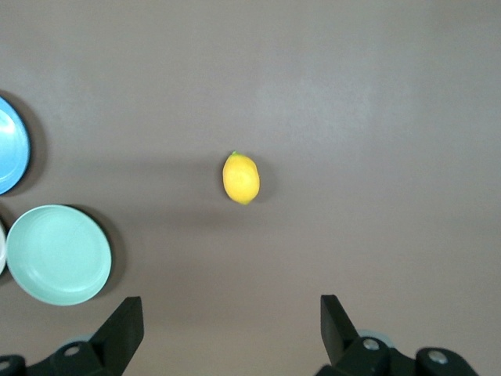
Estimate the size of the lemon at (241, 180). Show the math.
Physical span ≈ 8.4 cm
Edge pixels: (241, 153), (241, 204)
Apparent span = 204 - 153 = 51 px
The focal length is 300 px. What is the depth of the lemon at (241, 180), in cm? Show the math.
Distance from the camera = focal length * physical span / apparent span = 300 * 8.4 / 51 = 49.4 cm
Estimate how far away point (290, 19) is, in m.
0.496
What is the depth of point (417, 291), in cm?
56.8
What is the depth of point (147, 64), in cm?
51.6
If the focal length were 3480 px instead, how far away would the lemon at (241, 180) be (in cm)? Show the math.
Distance from the camera = focal length * physical span / apparent span = 3480 * 8.4 / 51 = 573.2 cm
